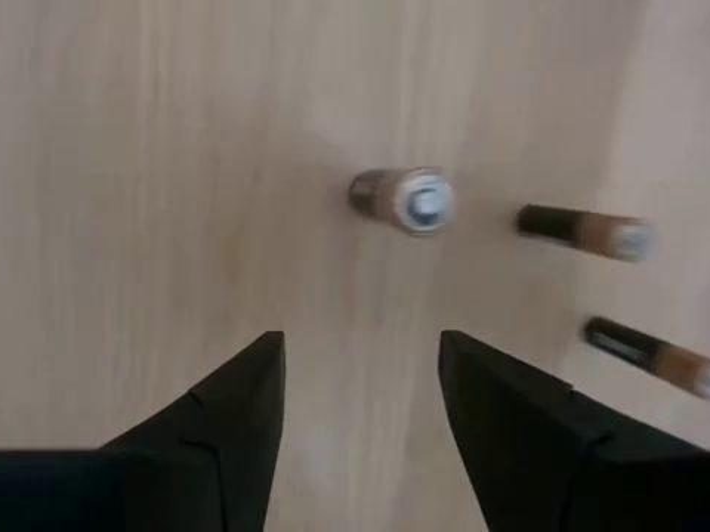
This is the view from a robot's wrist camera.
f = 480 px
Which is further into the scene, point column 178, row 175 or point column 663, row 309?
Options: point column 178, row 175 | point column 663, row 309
point column 663, row 309

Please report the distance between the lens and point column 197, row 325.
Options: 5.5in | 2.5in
5.5in

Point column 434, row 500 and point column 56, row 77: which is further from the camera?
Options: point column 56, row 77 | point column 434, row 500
point column 434, row 500

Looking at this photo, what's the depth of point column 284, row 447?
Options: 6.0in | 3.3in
6.0in

